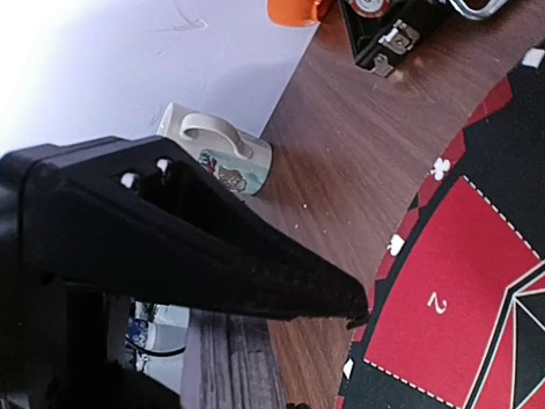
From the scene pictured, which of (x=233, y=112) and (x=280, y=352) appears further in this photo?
(x=233, y=112)

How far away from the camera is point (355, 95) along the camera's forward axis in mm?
358

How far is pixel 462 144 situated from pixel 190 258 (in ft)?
0.691

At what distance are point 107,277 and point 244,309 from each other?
0.096 ft

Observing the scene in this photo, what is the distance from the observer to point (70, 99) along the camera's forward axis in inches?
21.44

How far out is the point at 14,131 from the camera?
21.74 inches

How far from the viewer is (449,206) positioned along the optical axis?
0.740 feet

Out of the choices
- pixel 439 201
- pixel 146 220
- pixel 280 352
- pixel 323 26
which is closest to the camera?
pixel 146 220

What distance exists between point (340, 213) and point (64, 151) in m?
0.278

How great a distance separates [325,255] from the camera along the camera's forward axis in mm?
337

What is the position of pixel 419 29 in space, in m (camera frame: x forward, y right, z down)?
(0.274, 0.116, -0.137)

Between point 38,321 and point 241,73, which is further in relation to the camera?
point 241,73

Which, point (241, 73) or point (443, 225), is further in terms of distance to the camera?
point (241, 73)

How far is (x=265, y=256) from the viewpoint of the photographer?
105mm

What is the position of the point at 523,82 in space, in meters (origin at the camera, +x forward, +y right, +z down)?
(0.191, 0.147, -0.071)

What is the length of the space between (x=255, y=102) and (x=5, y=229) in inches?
21.83

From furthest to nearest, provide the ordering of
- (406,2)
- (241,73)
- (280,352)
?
(241,73) → (280,352) → (406,2)

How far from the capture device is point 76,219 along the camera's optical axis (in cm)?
6.6

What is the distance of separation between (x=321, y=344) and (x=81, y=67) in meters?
0.503

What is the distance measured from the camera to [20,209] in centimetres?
6.5

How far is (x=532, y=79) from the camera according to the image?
186mm

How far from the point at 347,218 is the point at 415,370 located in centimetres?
14.3

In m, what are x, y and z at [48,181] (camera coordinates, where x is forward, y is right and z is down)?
(0.064, -0.041, -0.004)
